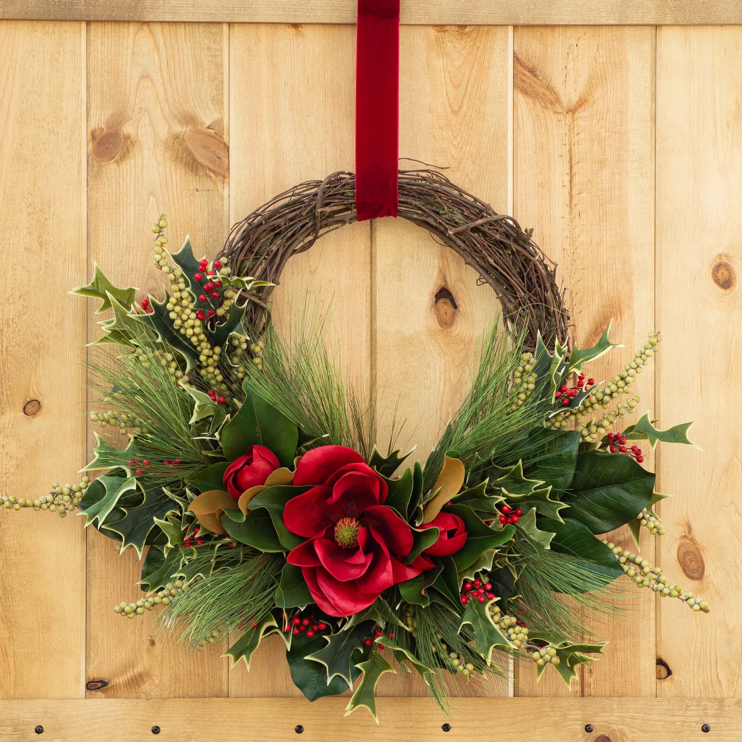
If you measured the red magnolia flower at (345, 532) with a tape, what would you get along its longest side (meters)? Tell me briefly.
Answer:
The overall length of the red magnolia flower at (345, 532) works out to 0.155 m.
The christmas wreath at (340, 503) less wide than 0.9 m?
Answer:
yes
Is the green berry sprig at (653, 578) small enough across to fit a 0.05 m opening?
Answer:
yes
